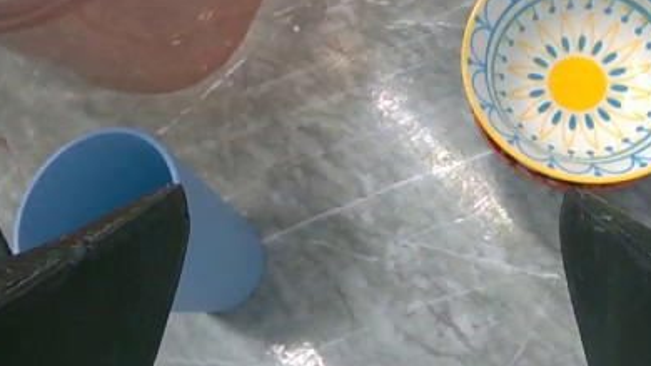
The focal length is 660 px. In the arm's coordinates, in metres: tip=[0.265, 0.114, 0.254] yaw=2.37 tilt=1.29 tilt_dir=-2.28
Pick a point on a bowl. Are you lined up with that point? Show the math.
Bowl: pixel (593, 44)
Going straight down, the gripper lands at: (486, 326)
Offset right in the image ≈ 0.073 m
Offset up in the image ≈ 0.142 m
Image right, in the arm's axes = (cos(yaw), sin(yaw)) = (cos(2.37), sin(2.37)) = (-0.717, 0.697)
Image up, in the arm's axes = (-sin(yaw), cos(yaw)) = (-0.697, -0.717)
Move = offset right * image right + offset up * image up = 0.073 * (-0.717, 0.697) + 0.142 * (-0.697, -0.717) = (-0.151, -0.051) m
New position = tip + move = (0.265, 0.114) + (-0.151, -0.051) = (0.114, 0.063) m
Length of the move = sqrt((-0.151)^2 + (-0.051)^2) = 0.159 m
Lined up (within 0.02 m)? 0.159 >= 0.02, so no
